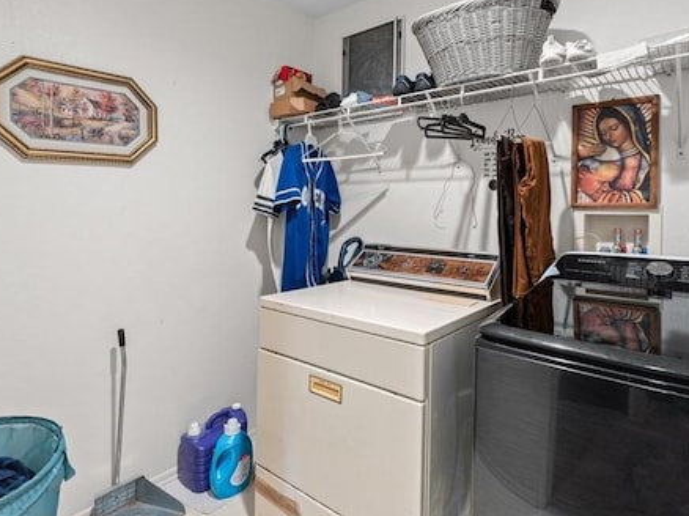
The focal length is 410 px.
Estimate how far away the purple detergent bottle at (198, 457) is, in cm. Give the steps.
Opposite edges: (198, 422), (190, 491)
Real span ≈ 33.1 cm
Span in the image = √((198 − 190)² + (491 − 422)²) = 69 px
Depth = focal length × real span ÷ span in the image = 410 × 33.1 ÷ 69 = 196.7 cm
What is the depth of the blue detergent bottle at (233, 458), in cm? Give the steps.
Opposite edges: (231, 417), (228, 499)
Real span ≈ 38.8 cm
Span in the image = √((231 − 228)² + (499 − 417)²) = 82 px
Depth = focal length × real span ÷ span in the image = 410 × 38.8 ÷ 82 = 194.0 cm
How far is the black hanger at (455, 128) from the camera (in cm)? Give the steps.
Opposite edges: (416, 124), (486, 128)
Real span ≈ 29.4 cm
Span in the image = √((486 − 416)² + (128 − 124)²) = 70 px
Depth = focal length × real span ÷ span in the image = 410 × 29.4 ÷ 70 = 172.2 cm
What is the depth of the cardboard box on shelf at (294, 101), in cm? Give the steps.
Opposite edges: (269, 103), (326, 92)
Real span ≈ 32.2 cm
Span in the image = √((326 − 269)² + (103 − 92)²) = 58 px
Depth = focal length × real span ÷ span in the image = 410 × 32.2 ÷ 58 = 227.6 cm
